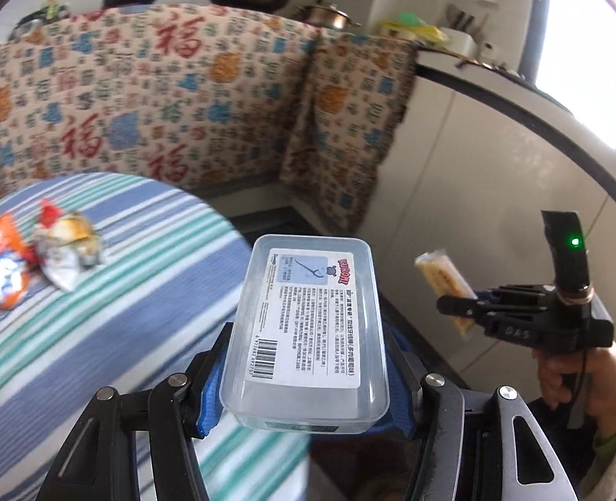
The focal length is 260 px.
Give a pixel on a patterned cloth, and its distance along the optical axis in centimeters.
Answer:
(179, 93), 51.5 centimeters

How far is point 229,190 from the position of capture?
81.1 centimetres

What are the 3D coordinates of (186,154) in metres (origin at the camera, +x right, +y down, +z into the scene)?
(-0.331, -0.265, 0.640)

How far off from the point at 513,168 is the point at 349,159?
43.9 centimetres

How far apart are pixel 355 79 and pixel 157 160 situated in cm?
57.9

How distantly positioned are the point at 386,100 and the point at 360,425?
2.296 ft

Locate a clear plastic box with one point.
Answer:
[307, 328]

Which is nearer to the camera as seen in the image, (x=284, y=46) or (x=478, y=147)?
(x=478, y=147)

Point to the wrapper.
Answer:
(446, 282)

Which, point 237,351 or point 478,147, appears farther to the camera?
point 478,147

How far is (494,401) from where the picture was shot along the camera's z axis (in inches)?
2.30

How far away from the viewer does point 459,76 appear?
1.420 feet

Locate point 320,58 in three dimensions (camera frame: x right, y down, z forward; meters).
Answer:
(0.040, -0.574, 0.637)

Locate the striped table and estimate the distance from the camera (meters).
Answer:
(116, 311), 0.191 meters

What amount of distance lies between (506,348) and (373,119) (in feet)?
2.17

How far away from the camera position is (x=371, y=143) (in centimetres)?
65.6

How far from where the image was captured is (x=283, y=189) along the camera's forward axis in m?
0.96

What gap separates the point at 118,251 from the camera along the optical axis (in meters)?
0.24

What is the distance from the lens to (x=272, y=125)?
2.469 ft

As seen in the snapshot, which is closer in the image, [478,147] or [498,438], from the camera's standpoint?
[498,438]

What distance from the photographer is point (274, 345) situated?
0.09 meters
